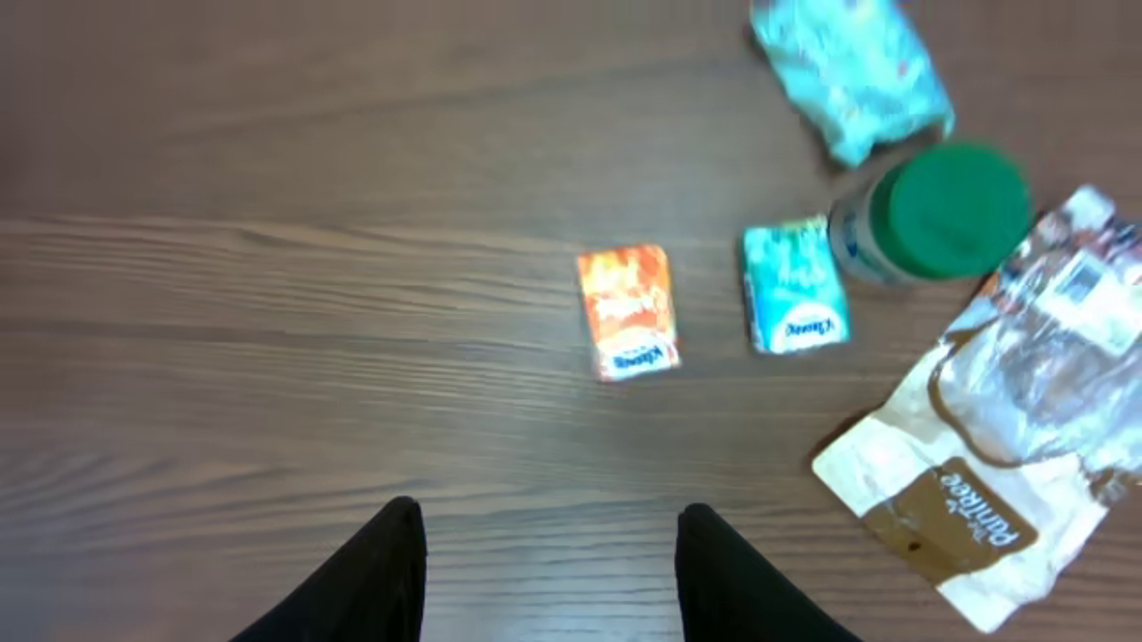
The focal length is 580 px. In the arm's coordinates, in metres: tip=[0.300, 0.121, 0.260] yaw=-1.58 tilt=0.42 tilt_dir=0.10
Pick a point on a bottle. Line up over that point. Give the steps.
Bottle: pixel (937, 213)
Going straight down, the gripper lands at: (588, 368)
Error right in the picture ≈ 0.167 m
Error up in the picture ≈ 0.085 m
Picture right, in the arm's axes = (cos(yaw), sin(yaw)) = (cos(-1.58), sin(-1.58)) = (-0.009, -1.000)
Picture up, in the arm's axes = (-sin(yaw), cos(yaw)) = (1.000, -0.009)
Move = error right · picture right + error up · picture up = 0.167 · (-0.009, -1.000) + 0.085 · (1.000, -0.009) = (0.083, -0.168) m
New position = tip + move = (0.300, 0.121) + (0.083, -0.168) = (0.383, -0.047) m
Length of the move = √(0.083² + (-0.168)²) = 0.187 m
Already lined up (within 0.02 m)? 0.187 ≥ 0.02, so no
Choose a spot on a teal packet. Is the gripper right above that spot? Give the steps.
Teal packet: pixel (796, 291)
Going straight down, the gripper lands at: (588, 368)
Error right in the picture ≈ 0.120 m
Error up in the picture ≈ 0.049 m
Picture right, in the arm's axes = (cos(yaw), sin(yaw)) = (cos(-1.58), sin(-1.58)) = (-0.009, -1.000)
Picture up, in the arm's axes = (-sin(yaw), cos(yaw)) = (1.000, -0.009)
Move = error right · picture right + error up · picture up = 0.120 · (-0.009, -1.000) + 0.049 · (1.000, -0.009) = (0.048, -0.120) m
New position = tip + move = (0.300, 0.121) + (0.048, -0.120) = (0.348, 0.001) m
Length of the move = √(0.048² + (-0.120)²) = 0.129 m
Lined up (within 0.02 m)? 0.129 ≥ 0.02, so no
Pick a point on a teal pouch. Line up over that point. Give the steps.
Teal pouch: pixel (848, 72)
Going straight down, the gripper lands at: (588, 368)
Error right in the picture ≈ 0.149 m
Error up in the picture ≈ 0.176 m
Picture right, in the arm's axes = (cos(yaw), sin(yaw)) = (cos(-1.58), sin(-1.58)) = (-0.009, -1.000)
Picture up, in the arm's axes = (-sin(yaw), cos(yaw)) = (1.000, -0.009)
Move = error right · picture right + error up · picture up = 0.149 · (-0.009, -1.000) + 0.176 · (1.000, -0.009) = (0.175, -0.151) m
New position = tip + move = (0.300, 0.121) + (0.175, -0.151) = (0.475, -0.030) m
Length of the move = √(0.175² + (-0.151)²) = 0.231 m
Already lined up (within 0.02 m)? 0.231 ≥ 0.02, so no
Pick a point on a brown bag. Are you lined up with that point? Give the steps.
Brown bag: pixel (937, 509)
Going straight down, the gripper lands at: (588, 368)
Error right in the picture ≈ 0.200 m
Error up in the picture ≈ -0.074 m
Picture right, in the arm's axes = (cos(yaw), sin(yaw)) = (cos(-1.58), sin(-1.58)) = (-0.009, -1.000)
Picture up, in the arm's axes = (-sin(yaw), cos(yaw)) = (1.000, -0.009)
Move = error right · picture right + error up · picture up = 0.200 · (-0.009, -1.000) + (-0.074) · (1.000, -0.009) = (-0.076, -0.199) m
New position = tip + move = (0.300, 0.121) + (-0.076, -0.199) = (0.224, -0.078) m
Length of the move = √((-0.076)² + (-0.199)²) = 0.213 m
Lined up (within 0.02 m)? 0.213 ≥ 0.02, so no
